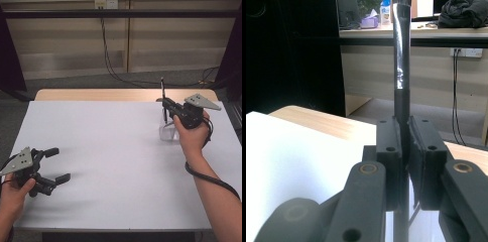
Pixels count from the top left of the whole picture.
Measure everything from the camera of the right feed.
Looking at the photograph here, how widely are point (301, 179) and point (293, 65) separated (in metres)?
1.259

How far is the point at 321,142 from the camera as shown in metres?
0.401

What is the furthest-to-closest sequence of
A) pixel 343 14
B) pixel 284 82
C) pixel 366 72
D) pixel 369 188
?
pixel 343 14 → pixel 366 72 → pixel 284 82 → pixel 369 188

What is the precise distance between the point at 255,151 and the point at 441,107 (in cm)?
125.4

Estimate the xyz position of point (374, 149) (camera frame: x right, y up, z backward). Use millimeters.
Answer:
(3, -11, -87)

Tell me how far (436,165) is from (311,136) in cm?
37.3

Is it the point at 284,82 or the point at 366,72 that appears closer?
the point at 284,82

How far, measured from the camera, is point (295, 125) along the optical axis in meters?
0.470

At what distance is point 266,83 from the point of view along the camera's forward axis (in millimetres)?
1396

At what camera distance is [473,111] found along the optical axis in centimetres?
133.4

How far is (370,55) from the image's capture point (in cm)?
154.8

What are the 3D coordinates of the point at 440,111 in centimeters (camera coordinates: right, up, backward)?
(51.5, 6.7, -150.5)

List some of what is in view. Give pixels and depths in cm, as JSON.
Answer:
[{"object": "pen", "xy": [401, 71], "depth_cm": 9.5}]

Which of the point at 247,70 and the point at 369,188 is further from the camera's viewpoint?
the point at 247,70

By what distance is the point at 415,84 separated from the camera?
145.7 centimetres

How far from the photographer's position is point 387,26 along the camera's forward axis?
64.04 inches

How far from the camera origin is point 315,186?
0.997 ft

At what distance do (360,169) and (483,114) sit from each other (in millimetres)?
1480
